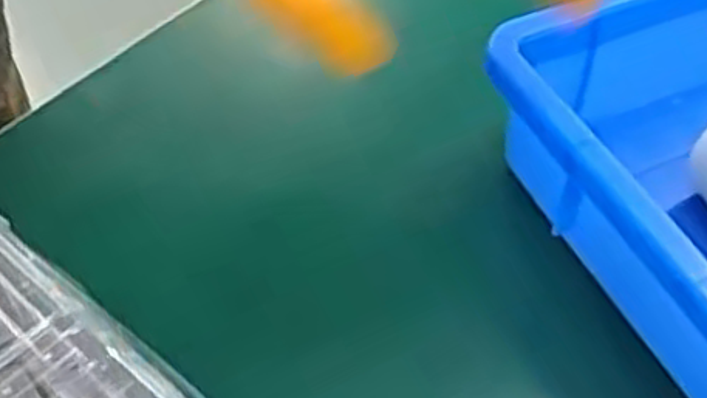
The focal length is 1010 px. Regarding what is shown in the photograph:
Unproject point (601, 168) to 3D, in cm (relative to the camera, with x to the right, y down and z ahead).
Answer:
(8.0, -1.0, 32.6)

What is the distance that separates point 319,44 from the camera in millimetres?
329

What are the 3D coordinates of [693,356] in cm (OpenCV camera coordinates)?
(10.6, 4.9, 31.8)

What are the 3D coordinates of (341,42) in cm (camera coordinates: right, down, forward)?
(-0.4, -5.0, 32.5)

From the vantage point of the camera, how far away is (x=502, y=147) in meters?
0.40

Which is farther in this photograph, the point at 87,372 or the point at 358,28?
the point at 358,28

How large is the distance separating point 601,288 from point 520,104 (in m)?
0.07

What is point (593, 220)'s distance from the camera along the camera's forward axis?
34.5cm

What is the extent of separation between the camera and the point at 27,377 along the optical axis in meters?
0.25

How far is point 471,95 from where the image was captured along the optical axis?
16.15 inches

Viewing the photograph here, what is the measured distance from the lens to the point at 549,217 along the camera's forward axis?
1.264ft

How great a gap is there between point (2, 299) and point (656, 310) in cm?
20.0

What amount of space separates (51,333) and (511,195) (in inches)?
7.92

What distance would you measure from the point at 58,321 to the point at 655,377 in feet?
0.67

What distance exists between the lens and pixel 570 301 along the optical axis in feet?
1.24

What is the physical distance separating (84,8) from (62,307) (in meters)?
0.58

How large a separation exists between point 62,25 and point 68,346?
59.6 cm

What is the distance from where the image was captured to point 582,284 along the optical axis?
37.8cm

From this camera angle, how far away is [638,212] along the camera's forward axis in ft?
1.03
